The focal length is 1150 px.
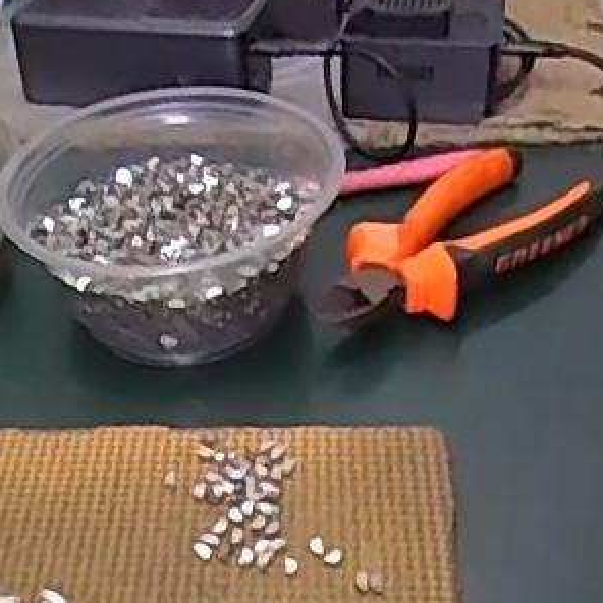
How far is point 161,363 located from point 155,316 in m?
0.033

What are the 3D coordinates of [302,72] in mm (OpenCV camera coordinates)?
(0, -123, 624)

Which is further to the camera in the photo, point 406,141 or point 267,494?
point 406,141

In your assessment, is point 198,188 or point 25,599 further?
point 198,188

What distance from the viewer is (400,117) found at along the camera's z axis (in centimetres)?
58.0

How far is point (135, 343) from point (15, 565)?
0.109 m

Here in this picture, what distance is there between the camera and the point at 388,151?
580 millimetres

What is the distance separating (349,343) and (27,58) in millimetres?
258

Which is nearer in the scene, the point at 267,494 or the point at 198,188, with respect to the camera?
the point at 267,494

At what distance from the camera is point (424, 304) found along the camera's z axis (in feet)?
1.512

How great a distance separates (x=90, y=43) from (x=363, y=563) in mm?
338

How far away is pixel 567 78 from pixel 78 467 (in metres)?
0.336

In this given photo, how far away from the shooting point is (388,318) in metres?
0.464

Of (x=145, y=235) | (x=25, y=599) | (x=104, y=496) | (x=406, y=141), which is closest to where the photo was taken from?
(x=25, y=599)

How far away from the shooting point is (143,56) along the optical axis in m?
0.588

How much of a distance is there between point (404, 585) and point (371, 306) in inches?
5.00

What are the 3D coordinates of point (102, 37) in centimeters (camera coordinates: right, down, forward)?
(-10.1, -13.5, 58.5)

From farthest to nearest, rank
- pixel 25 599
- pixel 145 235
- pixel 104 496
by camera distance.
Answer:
1. pixel 145 235
2. pixel 104 496
3. pixel 25 599

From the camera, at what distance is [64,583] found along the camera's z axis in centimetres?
36.0

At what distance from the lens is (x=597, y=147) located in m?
0.569

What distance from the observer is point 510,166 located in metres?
0.533

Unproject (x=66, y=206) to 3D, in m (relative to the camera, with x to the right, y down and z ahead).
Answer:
(-0.100, -0.040, 0.484)

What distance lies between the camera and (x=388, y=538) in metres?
0.368
